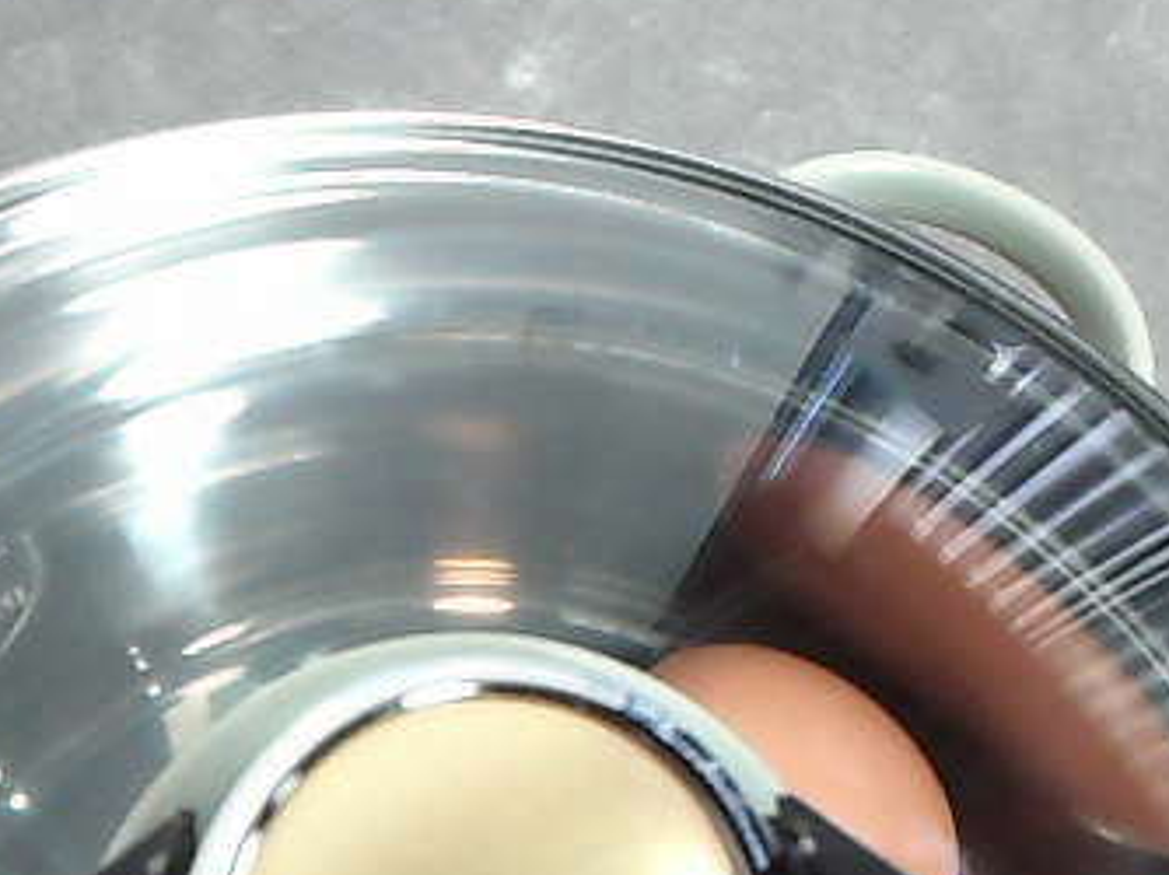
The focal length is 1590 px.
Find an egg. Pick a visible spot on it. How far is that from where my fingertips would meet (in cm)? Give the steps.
Where the fingertips would meet: pixel (486, 858), depth ≈ 13.3 cm
Egg: pixel (824, 736), depth ≈ 22.8 cm
Ahead = object depth - fingertip depth = 22.8 - 13.3 = 9.5 cm
Right of the fingertips ≈ 4.8 cm
Down from the fingertips ≈ 0.2 cm
Straight-line distance = √(ahead² + right² + down²) = √(9.5² + 4.8² + 0.2²) = 10.6 cm
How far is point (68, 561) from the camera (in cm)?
20.4
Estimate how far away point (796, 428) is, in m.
0.216
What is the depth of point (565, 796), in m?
0.109
